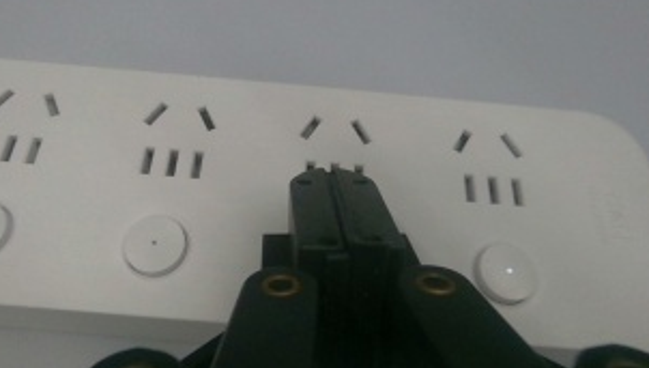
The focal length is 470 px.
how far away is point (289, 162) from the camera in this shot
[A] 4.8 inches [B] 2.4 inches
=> A
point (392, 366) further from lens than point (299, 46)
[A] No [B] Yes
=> A
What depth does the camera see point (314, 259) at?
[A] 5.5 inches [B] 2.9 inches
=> B
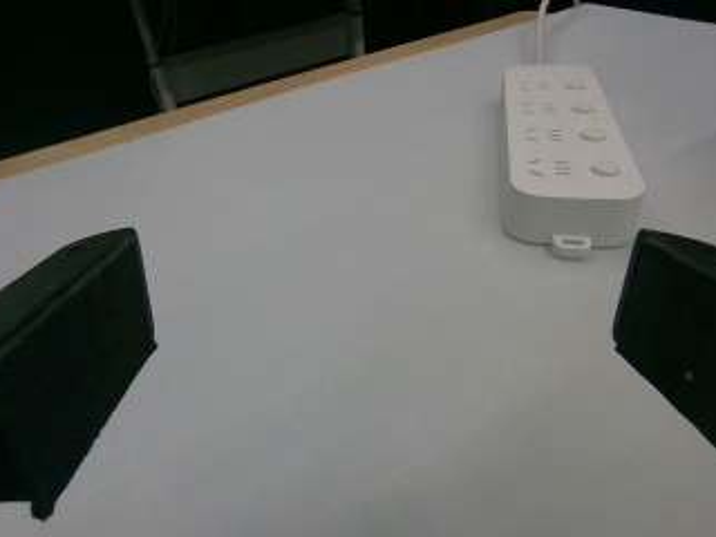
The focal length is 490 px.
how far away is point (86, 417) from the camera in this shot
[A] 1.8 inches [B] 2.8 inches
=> B
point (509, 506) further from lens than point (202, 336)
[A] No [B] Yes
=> A
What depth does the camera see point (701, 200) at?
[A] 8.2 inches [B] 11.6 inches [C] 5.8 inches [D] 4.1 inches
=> B
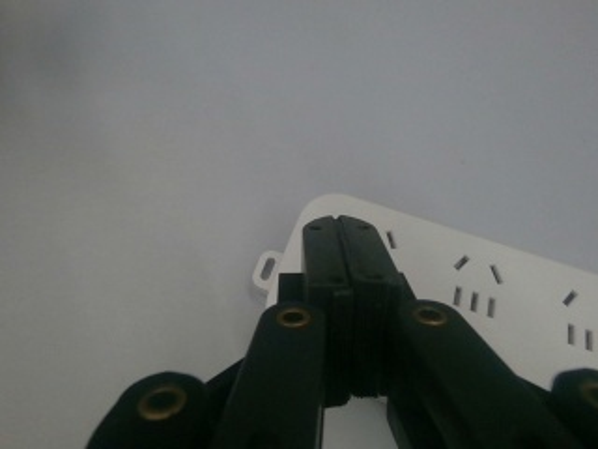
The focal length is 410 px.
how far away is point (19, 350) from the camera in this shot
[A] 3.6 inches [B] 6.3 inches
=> B
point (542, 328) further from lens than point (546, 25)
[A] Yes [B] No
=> B
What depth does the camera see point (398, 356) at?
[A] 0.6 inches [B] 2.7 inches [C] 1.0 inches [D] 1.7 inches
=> B
